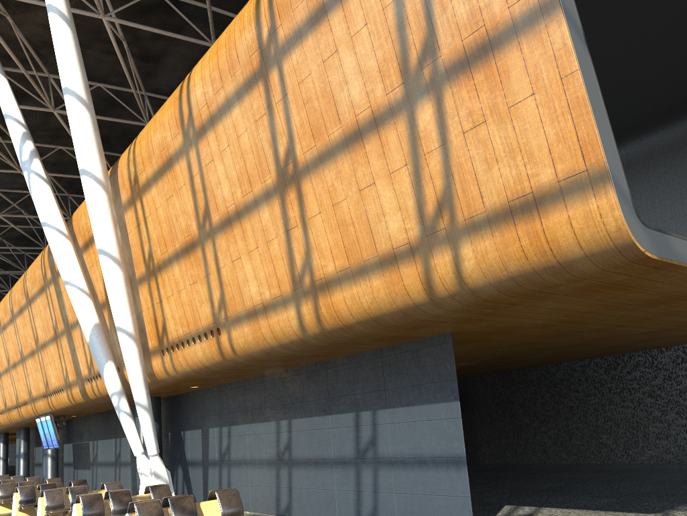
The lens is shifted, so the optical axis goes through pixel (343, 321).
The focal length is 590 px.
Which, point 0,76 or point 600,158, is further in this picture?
point 0,76

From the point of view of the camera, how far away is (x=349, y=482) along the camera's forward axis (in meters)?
10.8

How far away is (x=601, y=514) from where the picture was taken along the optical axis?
959 centimetres

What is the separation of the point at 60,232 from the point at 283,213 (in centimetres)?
909

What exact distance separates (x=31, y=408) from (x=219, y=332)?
54.1 ft

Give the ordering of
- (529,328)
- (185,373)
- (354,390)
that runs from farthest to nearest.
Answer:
(185,373)
(354,390)
(529,328)

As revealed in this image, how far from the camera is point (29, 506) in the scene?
626 inches

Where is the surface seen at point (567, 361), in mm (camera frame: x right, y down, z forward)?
(6357, 1098, 16754)

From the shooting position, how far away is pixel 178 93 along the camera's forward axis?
1061cm

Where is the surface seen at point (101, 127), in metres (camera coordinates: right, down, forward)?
(-12.29, -9.89, 30.05)

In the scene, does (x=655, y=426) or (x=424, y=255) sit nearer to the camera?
(x=424, y=255)

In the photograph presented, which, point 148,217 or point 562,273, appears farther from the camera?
point 148,217

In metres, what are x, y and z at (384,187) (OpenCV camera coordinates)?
(0.50, -1.65, 7.23)

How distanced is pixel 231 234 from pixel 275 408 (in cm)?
445

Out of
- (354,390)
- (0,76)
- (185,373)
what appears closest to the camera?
(354,390)

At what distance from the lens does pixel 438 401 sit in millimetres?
9223

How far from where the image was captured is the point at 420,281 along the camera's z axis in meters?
7.11

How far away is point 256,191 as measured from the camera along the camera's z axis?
9235mm

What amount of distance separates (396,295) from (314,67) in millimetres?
3168

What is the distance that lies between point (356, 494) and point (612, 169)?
730cm

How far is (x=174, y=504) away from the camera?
934 cm

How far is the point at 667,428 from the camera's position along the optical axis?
16.5 m

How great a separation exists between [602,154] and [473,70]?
64.2 inches
